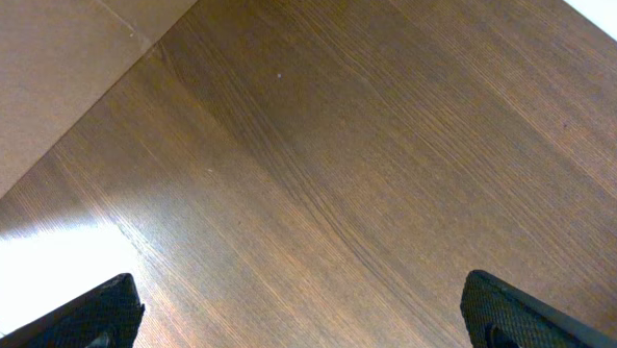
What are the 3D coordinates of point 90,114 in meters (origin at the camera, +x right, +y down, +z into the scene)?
(-0.314, -0.086, 0.477)

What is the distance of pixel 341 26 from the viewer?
0.455 metres

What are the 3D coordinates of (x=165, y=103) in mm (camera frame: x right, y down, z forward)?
(-199, -98, 467)

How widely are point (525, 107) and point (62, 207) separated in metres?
0.635

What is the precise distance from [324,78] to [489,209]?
0.267m

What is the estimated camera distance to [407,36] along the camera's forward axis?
1.463 feet

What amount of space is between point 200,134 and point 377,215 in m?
0.258

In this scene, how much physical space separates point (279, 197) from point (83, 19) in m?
0.307

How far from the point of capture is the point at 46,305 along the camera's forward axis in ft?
1.505

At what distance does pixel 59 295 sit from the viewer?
458mm

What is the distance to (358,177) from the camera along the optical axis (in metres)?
0.434

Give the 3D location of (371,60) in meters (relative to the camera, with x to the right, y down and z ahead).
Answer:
(0.084, -0.150, 0.447)

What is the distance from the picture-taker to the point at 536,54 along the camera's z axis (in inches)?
16.87

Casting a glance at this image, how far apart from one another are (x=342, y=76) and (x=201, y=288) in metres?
0.334

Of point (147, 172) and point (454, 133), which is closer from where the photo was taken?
point (454, 133)

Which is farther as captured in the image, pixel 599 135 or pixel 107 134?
pixel 107 134

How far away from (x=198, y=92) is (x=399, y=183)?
0.976 feet

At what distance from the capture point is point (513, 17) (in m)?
0.436

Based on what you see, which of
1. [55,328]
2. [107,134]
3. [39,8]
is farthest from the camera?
[107,134]

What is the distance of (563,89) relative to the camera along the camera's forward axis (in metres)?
0.422

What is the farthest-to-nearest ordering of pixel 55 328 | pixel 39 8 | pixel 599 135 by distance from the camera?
pixel 599 135
pixel 39 8
pixel 55 328

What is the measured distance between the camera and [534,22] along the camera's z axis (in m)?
0.433
